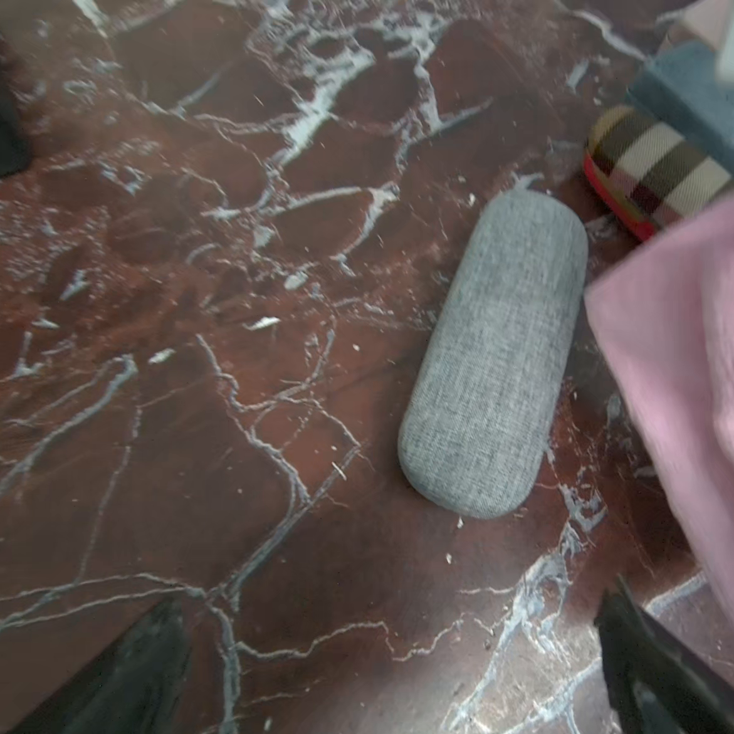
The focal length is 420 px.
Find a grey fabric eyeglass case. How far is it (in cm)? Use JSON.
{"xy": [487, 390], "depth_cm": 18.0}
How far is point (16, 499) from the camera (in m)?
0.174
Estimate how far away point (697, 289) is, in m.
0.146
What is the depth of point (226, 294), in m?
0.217
